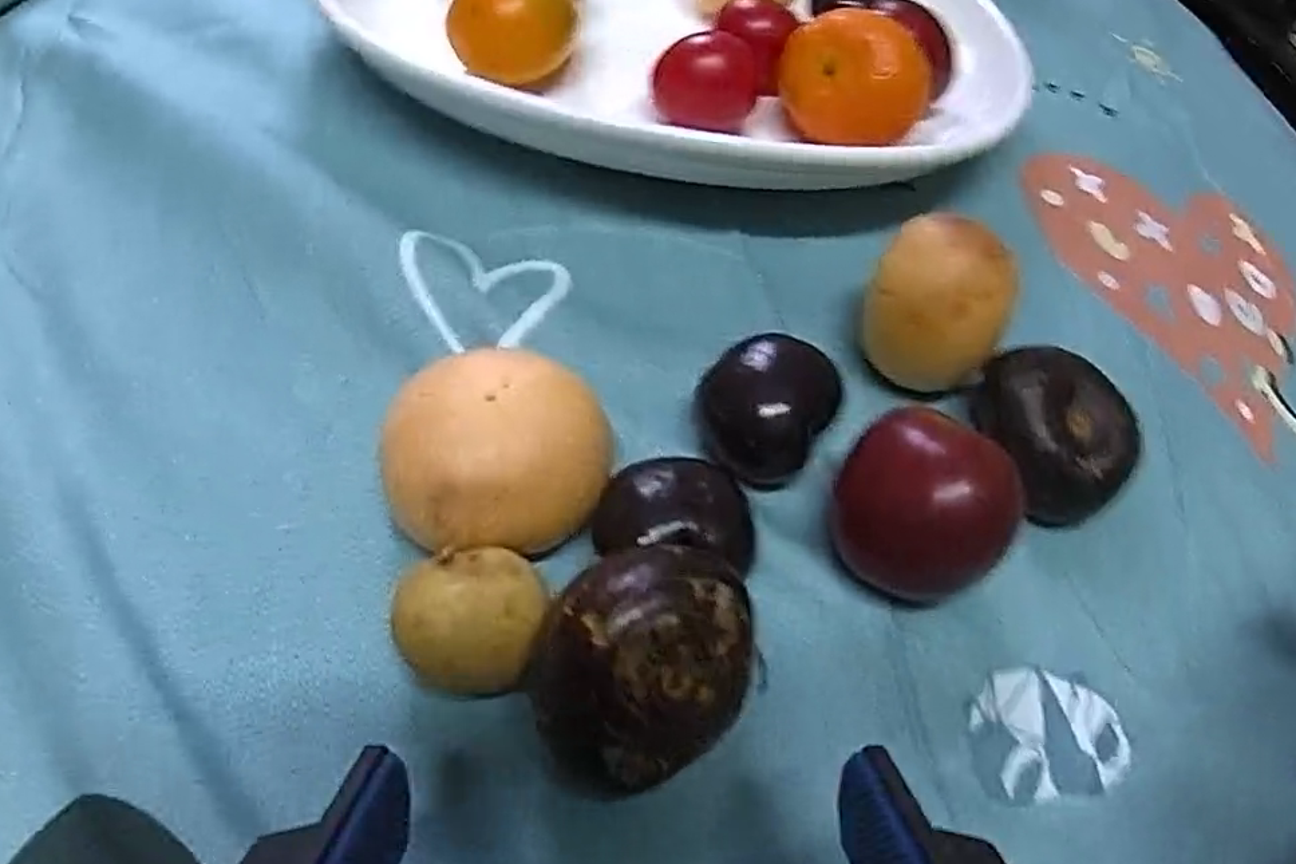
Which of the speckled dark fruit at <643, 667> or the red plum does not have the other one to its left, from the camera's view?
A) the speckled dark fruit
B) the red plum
A) the speckled dark fruit
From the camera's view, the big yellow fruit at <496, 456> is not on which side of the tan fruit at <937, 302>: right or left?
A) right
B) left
A) right
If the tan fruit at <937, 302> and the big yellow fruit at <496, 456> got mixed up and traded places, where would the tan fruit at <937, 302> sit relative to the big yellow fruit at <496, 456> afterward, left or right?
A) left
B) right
A) left
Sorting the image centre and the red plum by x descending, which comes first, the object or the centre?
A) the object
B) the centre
A) the object
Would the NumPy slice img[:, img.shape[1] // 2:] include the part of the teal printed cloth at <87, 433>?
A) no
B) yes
A) no
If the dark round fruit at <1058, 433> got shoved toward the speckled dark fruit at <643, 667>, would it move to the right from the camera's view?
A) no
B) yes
A) no
